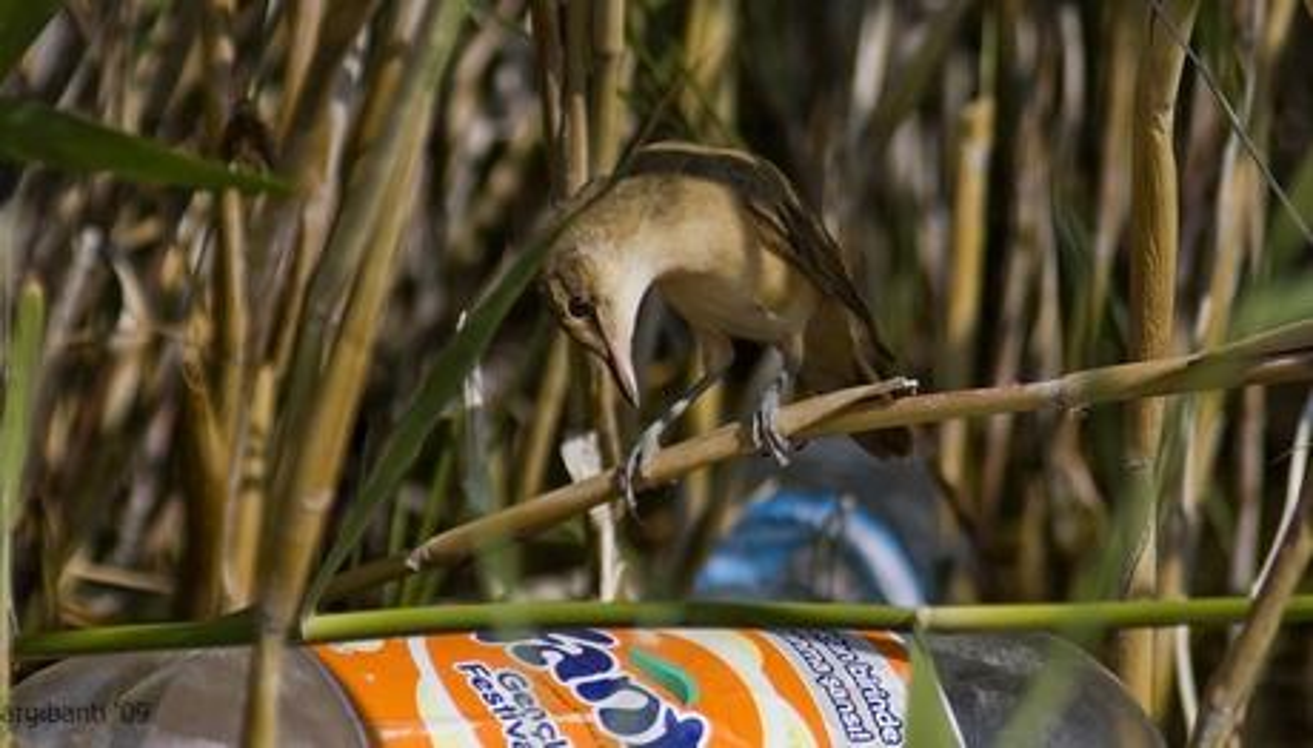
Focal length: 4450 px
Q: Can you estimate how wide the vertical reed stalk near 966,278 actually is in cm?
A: 0.8
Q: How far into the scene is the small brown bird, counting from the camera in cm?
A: 96.6
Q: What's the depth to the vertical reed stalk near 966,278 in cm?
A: 110.5
